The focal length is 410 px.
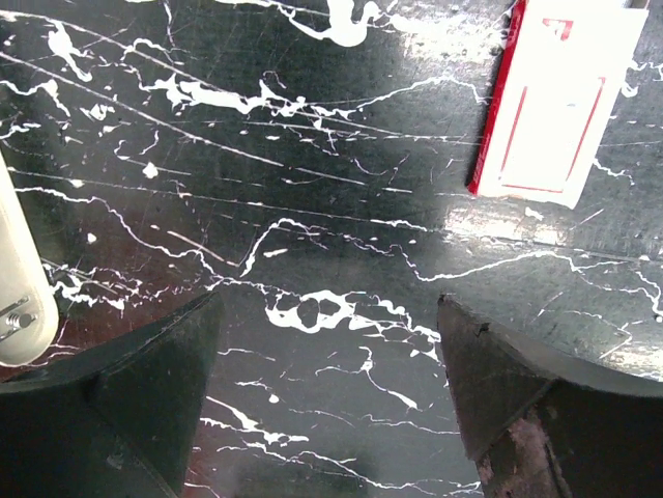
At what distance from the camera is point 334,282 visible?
0.192 meters

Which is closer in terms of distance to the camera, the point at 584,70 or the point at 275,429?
the point at 584,70

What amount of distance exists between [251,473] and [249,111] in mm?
219

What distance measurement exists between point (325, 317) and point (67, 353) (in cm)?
14.9

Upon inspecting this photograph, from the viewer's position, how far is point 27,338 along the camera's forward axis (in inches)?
7.70

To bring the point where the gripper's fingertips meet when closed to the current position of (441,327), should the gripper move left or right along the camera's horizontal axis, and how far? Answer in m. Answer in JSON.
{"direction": "right", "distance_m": 0.041}

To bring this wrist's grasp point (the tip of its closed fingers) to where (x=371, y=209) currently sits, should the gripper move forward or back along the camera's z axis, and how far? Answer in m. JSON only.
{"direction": "forward", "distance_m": 0.026}

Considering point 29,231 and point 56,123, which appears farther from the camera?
point 29,231

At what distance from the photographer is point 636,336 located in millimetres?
193

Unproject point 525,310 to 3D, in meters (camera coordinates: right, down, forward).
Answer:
(0.092, 0.028, 0.191)

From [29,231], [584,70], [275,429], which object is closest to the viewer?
[584,70]

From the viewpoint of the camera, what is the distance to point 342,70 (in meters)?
0.153

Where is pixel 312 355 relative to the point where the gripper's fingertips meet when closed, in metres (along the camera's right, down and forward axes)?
(-0.009, 0.034, 0.062)

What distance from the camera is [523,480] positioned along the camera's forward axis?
0.273 ft

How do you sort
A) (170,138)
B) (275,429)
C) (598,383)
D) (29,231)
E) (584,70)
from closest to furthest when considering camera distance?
(598,383)
(584,70)
(170,138)
(29,231)
(275,429)

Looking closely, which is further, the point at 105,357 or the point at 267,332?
the point at 267,332

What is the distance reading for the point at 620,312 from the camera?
0.188m

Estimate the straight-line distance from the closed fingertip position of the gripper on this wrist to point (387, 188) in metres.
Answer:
0.057

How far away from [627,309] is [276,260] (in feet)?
0.544

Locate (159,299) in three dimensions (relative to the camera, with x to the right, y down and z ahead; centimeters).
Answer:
(-8.8, 2.4, 20.4)

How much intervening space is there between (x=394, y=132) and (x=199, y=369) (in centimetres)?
11.3

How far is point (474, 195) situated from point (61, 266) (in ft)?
0.657

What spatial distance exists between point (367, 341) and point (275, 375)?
55mm

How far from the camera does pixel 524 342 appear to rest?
0.320 feet

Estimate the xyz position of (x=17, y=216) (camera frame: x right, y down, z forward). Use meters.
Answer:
(-0.148, -0.017, 0.187)

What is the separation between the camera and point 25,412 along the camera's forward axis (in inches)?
2.16

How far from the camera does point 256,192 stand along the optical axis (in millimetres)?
176
